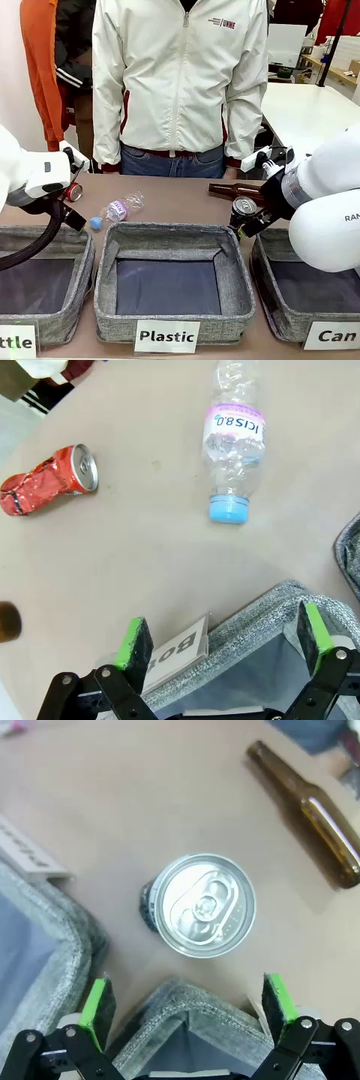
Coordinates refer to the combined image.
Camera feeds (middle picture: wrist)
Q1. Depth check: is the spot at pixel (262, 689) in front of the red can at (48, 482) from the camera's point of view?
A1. Yes.

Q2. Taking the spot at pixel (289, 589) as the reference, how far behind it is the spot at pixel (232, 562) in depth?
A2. 1.5 inches.

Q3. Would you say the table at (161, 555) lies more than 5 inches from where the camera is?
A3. Yes.

